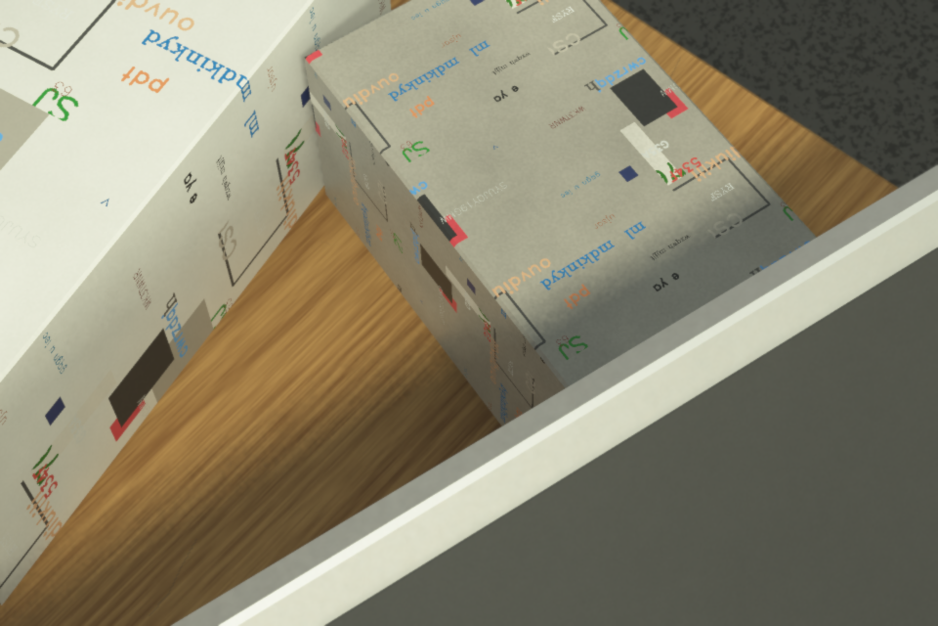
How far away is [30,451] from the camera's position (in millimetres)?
403

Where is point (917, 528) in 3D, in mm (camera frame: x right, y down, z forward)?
(78, 37, 299)

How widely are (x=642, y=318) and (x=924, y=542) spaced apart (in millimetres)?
106

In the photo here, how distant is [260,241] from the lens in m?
0.465

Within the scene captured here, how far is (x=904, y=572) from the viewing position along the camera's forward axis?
0.301m

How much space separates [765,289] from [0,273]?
0.193 metres

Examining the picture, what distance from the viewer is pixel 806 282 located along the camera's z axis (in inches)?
10.57

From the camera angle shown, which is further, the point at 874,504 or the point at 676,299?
the point at 676,299

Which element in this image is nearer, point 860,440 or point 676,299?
point 860,440

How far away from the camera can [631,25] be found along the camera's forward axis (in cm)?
51.3

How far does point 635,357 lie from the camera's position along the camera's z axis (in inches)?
10.40

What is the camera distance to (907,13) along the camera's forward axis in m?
1.343

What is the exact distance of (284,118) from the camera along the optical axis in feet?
1.451

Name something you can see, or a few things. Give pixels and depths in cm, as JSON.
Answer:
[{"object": "box", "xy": [534, 186], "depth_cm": 40.9}]

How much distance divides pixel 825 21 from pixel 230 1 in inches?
38.87

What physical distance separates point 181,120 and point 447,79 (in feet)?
0.218

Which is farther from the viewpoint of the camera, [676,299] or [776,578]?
[676,299]

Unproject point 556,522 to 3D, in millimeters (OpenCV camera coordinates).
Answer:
(13, 32, 262)
